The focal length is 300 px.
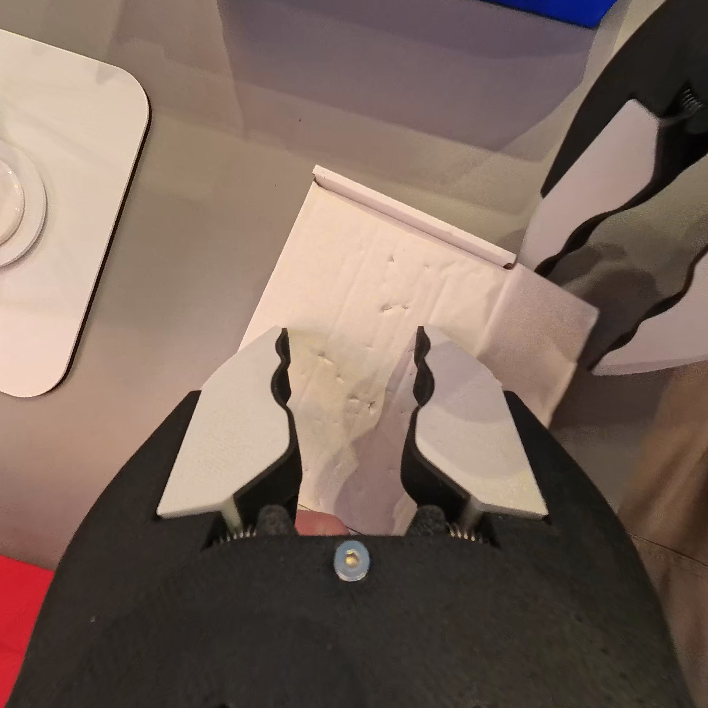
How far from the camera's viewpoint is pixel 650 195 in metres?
0.111

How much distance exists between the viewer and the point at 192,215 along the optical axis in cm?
19.8

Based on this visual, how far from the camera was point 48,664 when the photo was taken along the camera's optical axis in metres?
0.042

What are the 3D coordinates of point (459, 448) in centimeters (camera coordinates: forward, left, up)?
(7.2, -2.6, -2.3)

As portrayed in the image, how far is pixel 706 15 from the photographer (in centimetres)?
8.1

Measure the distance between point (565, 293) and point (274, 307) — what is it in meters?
0.140

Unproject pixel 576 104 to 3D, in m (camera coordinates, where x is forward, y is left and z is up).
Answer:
(0.187, -0.140, 0.157)

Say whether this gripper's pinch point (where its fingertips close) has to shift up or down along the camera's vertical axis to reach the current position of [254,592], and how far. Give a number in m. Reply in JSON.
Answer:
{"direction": "down", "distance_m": 0.047}

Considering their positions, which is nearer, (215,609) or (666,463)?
(215,609)

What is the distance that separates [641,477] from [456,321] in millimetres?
196

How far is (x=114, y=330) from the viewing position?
7.87 inches

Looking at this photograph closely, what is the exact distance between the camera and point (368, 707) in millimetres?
36

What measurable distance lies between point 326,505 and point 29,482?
217 mm

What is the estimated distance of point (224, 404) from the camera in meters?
0.084

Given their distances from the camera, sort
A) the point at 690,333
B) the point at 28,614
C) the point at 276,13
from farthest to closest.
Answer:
the point at 276,13 > the point at 28,614 > the point at 690,333

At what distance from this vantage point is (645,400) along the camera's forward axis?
0.612 ft

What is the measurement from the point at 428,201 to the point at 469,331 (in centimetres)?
10.1

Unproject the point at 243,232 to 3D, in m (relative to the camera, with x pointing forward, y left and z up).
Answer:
(0.197, 0.073, 0.080)

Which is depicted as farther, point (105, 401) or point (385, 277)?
point (105, 401)

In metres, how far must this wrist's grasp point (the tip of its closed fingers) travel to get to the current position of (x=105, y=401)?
0.183

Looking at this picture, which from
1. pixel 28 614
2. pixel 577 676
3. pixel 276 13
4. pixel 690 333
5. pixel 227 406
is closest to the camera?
pixel 577 676

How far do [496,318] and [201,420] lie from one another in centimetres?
12.9

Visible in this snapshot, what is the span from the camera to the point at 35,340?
0.198 meters

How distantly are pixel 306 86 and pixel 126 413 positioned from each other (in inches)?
9.71

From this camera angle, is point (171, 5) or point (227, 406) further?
point (171, 5)

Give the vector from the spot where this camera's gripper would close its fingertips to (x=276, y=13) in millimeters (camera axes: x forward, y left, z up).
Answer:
(51, 51, 212)

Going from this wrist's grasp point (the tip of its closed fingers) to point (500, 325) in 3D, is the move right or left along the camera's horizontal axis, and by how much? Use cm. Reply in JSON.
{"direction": "right", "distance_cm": 6.9}
